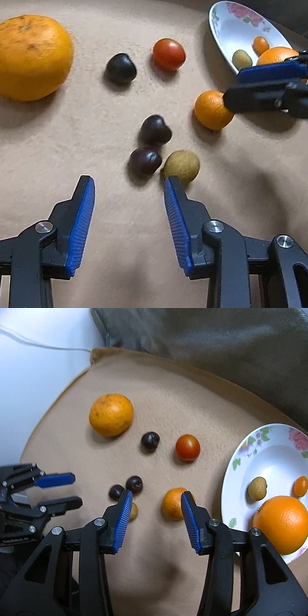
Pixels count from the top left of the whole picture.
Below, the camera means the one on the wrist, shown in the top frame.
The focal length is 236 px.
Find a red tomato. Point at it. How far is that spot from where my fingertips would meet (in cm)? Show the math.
Where the fingertips would meet: pixel (126, 182), depth ≈ 13.1 cm
Red tomato: pixel (168, 54), depth ≈ 18.2 cm
Ahead = object depth - fingertip depth = 18.2 - 13.1 = 5.1 cm
Right of the fingertips ≈ 3.4 cm
Down from the fingertips ≈ -8.8 cm
Distance = sqrt(ahead^2 + right^2 + down^2) = sqrt(5.1^2 + 3.4^2 + (-8.8)^2) = 10.7 cm
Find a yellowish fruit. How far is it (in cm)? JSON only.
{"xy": [182, 166], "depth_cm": 14.3}
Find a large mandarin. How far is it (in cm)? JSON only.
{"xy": [27, 57], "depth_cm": 12.5}
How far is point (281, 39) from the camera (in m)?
0.270
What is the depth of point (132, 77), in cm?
17.7
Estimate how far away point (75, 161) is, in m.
0.147
